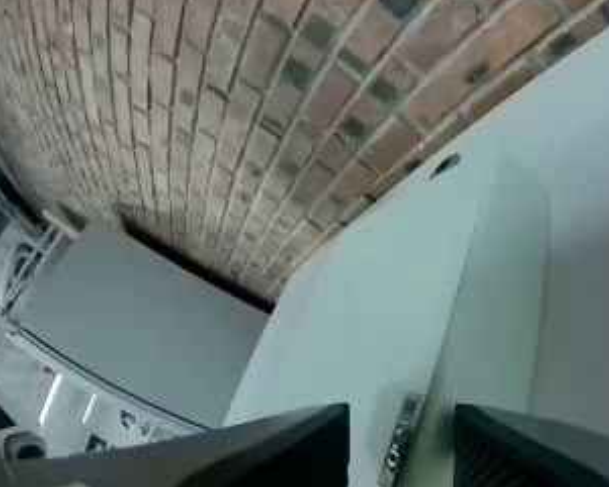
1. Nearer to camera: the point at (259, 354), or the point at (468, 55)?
The point at (468, 55).
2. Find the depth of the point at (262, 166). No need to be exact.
0.64 metres.
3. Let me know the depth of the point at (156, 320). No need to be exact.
1.12 metres.
